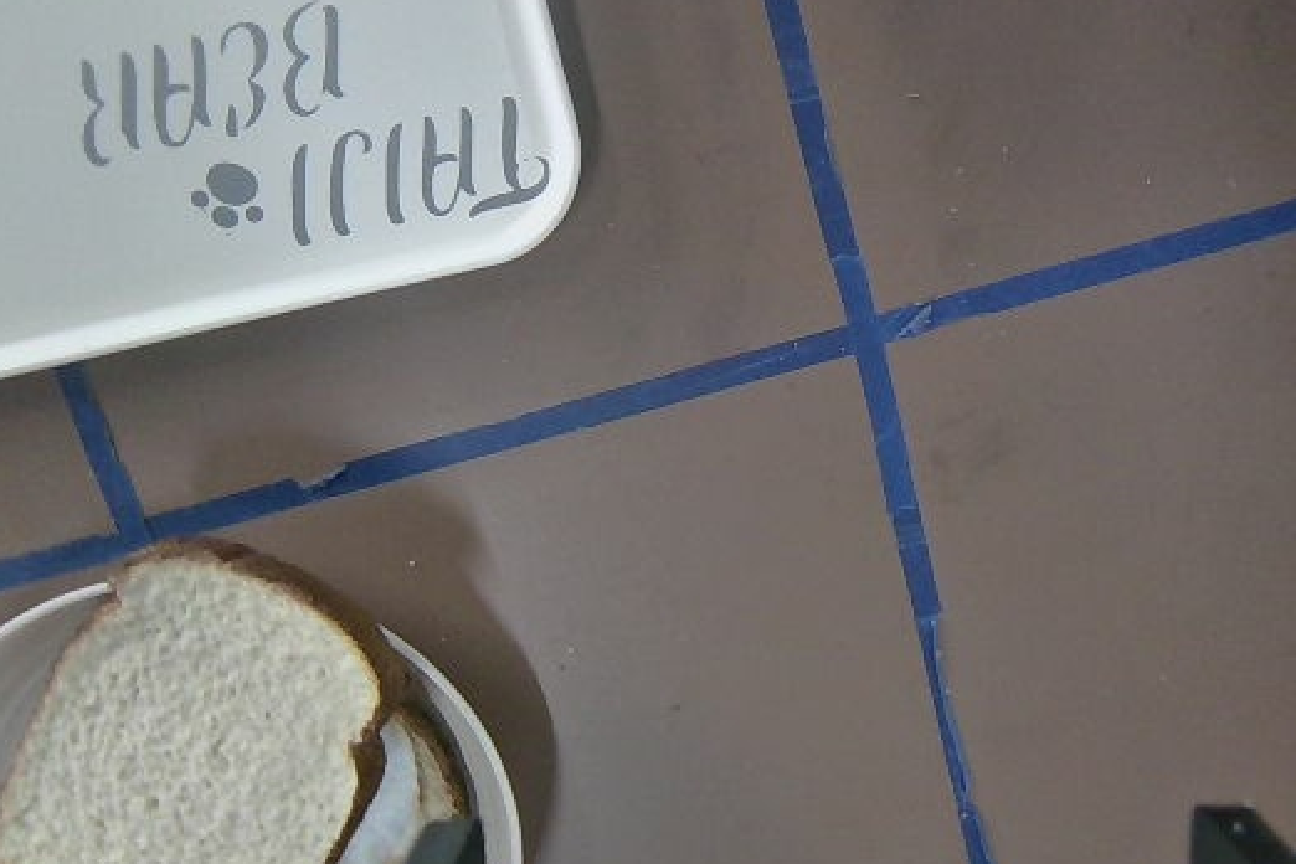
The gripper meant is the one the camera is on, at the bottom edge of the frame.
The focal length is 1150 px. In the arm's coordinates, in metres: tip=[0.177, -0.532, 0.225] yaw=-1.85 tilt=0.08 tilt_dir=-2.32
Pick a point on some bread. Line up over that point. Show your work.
Bread: pixel (197, 770)
Where the gripper would land: (732, 495)
Gap right in the image ≈ -0.165 m
Gap up in the image ≈ -0.070 m
Image right, in the arm's axes = (cos(yaw), sin(yaw)) = (cos(-1.85), sin(-1.85)) = (-0.276, -0.961)
Image up, in the arm's axes = (-sin(yaw), cos(yaw)) = (0.961, -0.276)
Move = gap right × image right + gap up × image up = -0.165 × (-0.276, -0.961) + (-0.070) × (0.961, -0.276) = (-0.022, 0.178) m
Target = tip + move = (0.177, -0.532) + (-0.022, 0.178) = (0.155, -0.354) m
Length of the move = √((-0.022)² + 0.178²) = 0.179 m
Already lined up (within 0.02 m)? 0.179 ≥ 0.02, so no
